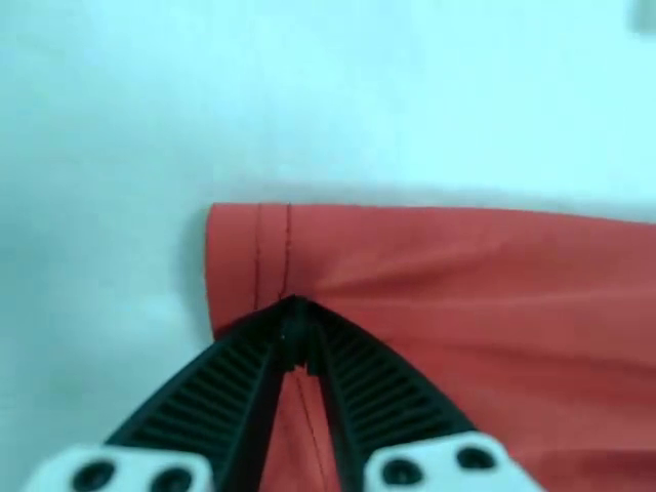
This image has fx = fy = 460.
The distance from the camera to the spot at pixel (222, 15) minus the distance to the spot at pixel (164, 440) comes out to 0.02 m.
